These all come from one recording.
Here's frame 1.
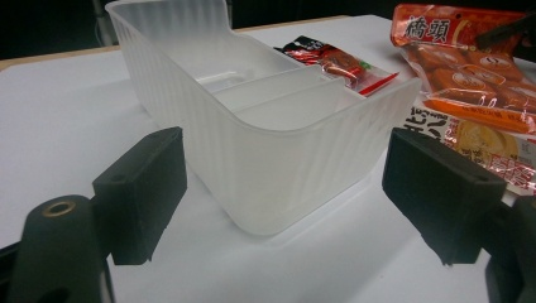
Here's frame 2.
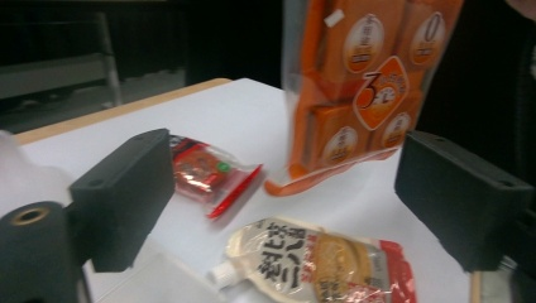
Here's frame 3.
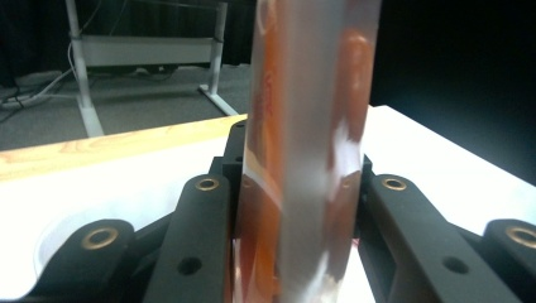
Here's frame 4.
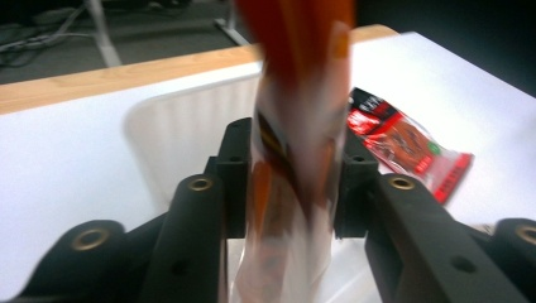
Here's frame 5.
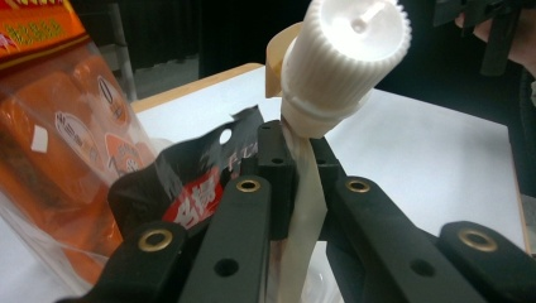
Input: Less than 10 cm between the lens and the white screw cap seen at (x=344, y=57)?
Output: Yes
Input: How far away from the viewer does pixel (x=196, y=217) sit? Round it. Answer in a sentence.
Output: Pixel (x=196, y=217) appears at a camera distance of 13 cm.
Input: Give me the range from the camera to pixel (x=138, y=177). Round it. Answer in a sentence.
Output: Pixel (x=138, y=177) appears at a camera distance of 10 cm.
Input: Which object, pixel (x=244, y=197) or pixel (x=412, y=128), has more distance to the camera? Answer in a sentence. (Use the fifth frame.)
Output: Of pixel (x=244, y=197) and pixel (x=412, y=128), the one sitting further away is pixel (x=412, y=128).
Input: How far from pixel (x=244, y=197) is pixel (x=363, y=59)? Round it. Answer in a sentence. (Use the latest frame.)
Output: The actual distance between pixel (x=363, y=59) and pixel (x=244, y=197) is close to 4 cm.
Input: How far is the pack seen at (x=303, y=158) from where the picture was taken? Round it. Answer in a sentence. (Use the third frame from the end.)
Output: The camera is separated from the pack seen at (x=303, y=158) by 7 cm.
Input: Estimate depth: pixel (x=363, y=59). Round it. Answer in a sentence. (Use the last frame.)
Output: The distance between the lens and pixel (x=363, y=59) is 6 cm.
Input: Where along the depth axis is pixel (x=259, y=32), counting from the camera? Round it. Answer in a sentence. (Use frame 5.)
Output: Pixel (x=259, y=32) lies at roughly 129 cm from the camera.
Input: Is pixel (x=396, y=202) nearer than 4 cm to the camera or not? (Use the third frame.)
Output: No
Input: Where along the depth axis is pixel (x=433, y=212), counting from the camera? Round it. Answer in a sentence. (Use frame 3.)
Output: The camera sees pixel (x=433, y=212) at a depth of 7 cm.
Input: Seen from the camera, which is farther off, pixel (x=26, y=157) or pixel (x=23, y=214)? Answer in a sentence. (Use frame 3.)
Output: Given pixel (x=26, y=157) and pixel (x=23, y=214), the farther one from the lens is pixel (x=26, y=157).
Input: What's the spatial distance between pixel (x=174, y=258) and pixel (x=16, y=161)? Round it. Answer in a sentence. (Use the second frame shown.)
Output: The direct distance between pixel (x=174, y=258) and pixel (x=16, y=161) works out to 15 cm.
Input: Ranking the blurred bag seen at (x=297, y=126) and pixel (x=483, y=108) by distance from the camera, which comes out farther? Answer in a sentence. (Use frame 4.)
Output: Comparing how far the blurred bag seen at (x=297, y=126) and pixel (x=483, y=108) are from the camera, the farther is pixel (x=483, y=108).
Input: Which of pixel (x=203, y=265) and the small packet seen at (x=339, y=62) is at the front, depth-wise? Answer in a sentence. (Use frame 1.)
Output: Out of pixel (x=203, y=265) and the small packet seen at (x=339, y=62), closest to the camera is pixel (x=203, y=265).
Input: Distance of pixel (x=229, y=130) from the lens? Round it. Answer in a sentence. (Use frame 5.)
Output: The range from the camera to pixel (x=229, y=130) is 13 cm.
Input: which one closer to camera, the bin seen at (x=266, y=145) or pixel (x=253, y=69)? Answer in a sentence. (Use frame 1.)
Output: Comparing how far the bin seen at (x=266, y=145) and pixel (x=253, y=69) are from the camera, the nearer is the bin seen at (x=266, y=145).
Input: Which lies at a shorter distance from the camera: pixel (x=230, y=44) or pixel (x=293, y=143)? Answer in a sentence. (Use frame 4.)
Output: Comparing pixel (x=230, y=44) with pixel (x=293, y=143), the nearer to the camera is pixel (x=293, y=143).
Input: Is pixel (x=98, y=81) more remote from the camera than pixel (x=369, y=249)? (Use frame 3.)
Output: Yes
